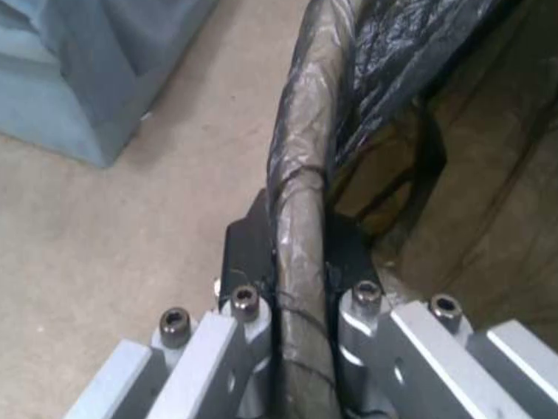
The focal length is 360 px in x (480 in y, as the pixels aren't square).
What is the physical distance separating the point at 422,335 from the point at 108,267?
1.849ft

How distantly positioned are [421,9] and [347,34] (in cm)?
4.0

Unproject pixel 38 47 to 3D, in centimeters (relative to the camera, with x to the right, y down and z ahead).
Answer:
(-29.4, -14.8, 41.9)

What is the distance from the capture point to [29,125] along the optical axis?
60.7 cm

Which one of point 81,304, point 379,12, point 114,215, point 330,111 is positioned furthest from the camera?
point 114,215

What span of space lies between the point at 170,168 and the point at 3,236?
27.9cm

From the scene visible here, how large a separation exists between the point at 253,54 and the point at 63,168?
0.45 m

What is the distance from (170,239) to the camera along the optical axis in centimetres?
58.7

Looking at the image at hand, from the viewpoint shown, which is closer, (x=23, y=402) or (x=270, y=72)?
(x=23, y=402)

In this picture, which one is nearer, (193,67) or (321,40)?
(321,40)

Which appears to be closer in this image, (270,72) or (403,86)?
(403,86)

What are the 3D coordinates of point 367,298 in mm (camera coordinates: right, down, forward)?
(24, 18, 100)

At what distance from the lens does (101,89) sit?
0.49 metres

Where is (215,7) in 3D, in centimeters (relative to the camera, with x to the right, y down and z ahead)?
(-16.7, -39.3, 92.8)

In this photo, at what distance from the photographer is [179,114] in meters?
0.73

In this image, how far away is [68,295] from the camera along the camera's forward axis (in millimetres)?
516

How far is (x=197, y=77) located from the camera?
790mm

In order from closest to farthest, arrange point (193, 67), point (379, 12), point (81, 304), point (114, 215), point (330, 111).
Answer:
point (330, 111), point (379, 12), point (81, 304), point (114, 215), point (193, 67)

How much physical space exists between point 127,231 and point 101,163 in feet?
0.41

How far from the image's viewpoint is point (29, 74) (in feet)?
1.69

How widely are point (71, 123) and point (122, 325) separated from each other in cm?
27.1

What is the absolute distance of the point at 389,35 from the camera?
0.15 meters

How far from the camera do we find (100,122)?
52.2 centimetres
